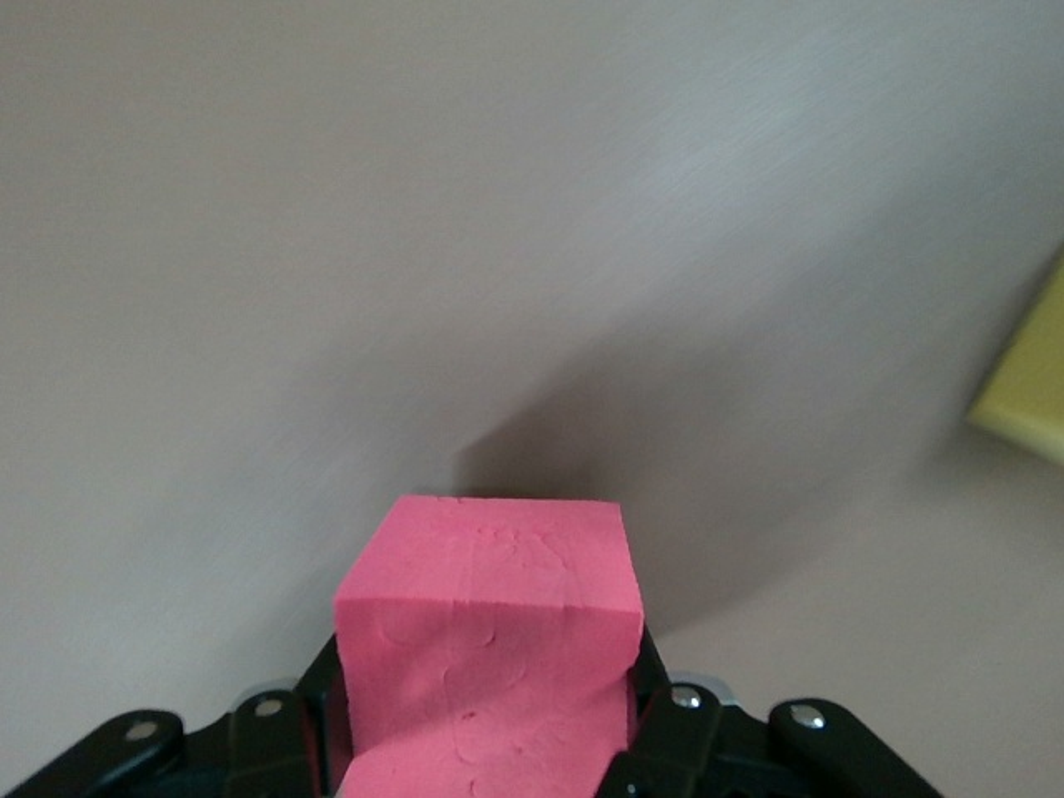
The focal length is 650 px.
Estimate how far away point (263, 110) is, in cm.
18.4
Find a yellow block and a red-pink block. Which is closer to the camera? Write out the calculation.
Yellow block: pixel (1021, 403), depth ≈ 15.9 cm
Red-pink block: pixel (489, 614), depth ≈ 12.1 cm
Compare the depths: 12.1 < 15.9
Closer to the camera: red-pink block
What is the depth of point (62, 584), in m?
0.22
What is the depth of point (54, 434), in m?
0.21
